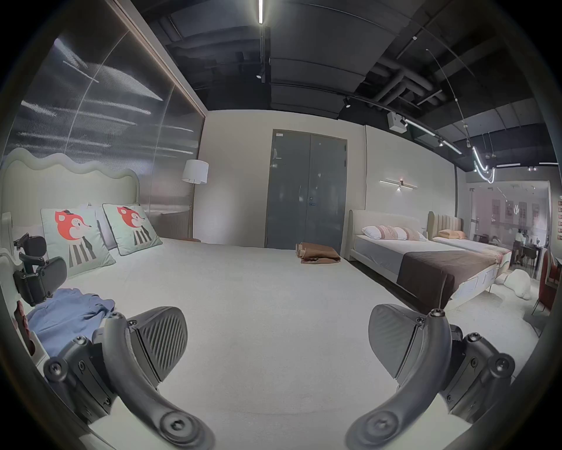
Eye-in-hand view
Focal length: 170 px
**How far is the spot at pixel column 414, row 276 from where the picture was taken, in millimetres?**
1261

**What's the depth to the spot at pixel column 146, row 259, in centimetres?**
75.6

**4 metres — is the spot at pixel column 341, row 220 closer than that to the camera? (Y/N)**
Y.

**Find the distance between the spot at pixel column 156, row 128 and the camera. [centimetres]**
144.0

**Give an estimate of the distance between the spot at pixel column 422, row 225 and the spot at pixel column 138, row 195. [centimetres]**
522.4

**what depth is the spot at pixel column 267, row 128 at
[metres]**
2.774

